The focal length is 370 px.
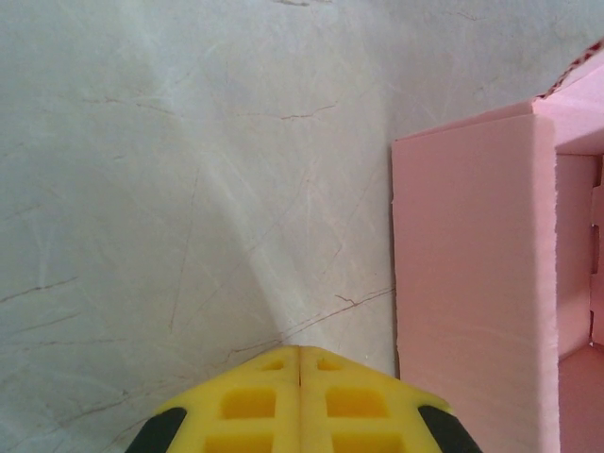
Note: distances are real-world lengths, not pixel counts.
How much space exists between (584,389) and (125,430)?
17.5 cm

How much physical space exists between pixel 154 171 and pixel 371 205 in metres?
0.060

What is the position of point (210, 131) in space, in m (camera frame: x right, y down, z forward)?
(-0.019, -0.021, 0.080)

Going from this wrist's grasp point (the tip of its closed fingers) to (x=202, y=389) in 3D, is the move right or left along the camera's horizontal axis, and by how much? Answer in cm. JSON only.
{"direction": "left", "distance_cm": 1.8}

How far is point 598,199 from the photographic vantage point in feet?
0.605

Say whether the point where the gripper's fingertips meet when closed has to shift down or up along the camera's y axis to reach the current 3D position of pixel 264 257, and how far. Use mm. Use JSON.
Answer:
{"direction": "up", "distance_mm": 28}

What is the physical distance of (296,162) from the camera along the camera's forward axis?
0.092 meters

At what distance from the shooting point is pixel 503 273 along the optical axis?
0.258 ft

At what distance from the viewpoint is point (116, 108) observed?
0.230ft

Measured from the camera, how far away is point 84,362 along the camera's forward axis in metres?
0.069

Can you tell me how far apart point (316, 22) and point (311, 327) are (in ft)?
0.257

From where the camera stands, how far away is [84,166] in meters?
0.068

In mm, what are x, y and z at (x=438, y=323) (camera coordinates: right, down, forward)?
(37, 25, 95)

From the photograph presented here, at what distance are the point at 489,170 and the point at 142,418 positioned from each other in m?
0.090

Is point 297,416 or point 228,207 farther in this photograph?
point 228,207

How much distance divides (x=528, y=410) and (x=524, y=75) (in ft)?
0.425

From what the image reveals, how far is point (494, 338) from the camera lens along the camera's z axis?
3.23 inches

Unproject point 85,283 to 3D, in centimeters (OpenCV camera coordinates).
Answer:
(-4.0, 1.0, 6.9)

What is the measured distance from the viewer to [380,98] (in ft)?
0.349

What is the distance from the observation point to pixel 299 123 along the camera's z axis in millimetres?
92

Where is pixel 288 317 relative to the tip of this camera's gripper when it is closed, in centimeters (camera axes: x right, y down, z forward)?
(-0.3, -1.3, 0.0)

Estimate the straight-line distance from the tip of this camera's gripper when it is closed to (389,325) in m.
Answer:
0.034

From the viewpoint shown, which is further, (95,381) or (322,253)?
(322,253)

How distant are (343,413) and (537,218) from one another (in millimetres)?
54

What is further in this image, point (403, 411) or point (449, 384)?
point (449, 384)
